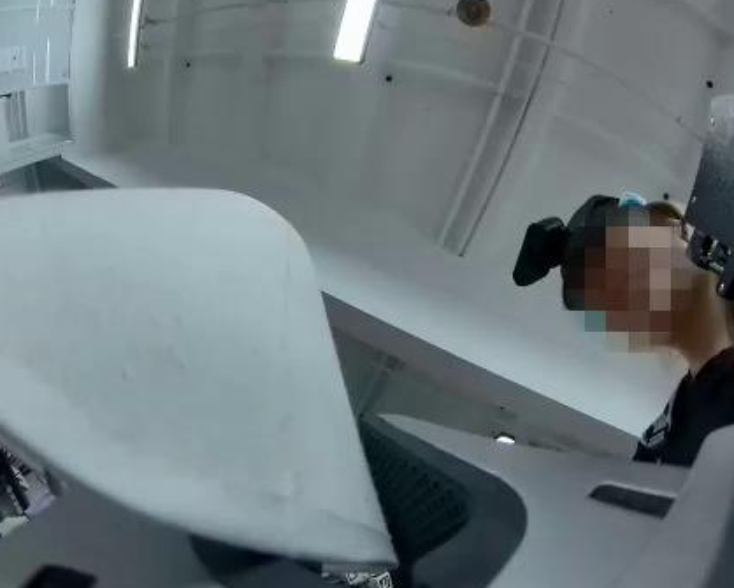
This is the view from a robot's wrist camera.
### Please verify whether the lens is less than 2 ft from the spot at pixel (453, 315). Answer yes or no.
No

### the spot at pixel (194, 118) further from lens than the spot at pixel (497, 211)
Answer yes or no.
Yes

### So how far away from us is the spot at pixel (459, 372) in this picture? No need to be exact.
The spot at pixel (459, 372) sits about 5 ft away.

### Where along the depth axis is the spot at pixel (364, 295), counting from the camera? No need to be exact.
About 5 ft from the camera.

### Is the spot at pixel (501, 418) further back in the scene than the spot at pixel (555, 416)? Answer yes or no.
Yes

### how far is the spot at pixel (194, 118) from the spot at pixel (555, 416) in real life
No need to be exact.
~16 ft

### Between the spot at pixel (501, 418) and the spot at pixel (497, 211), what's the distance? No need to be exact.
Roughly 8 ft in a straight line.

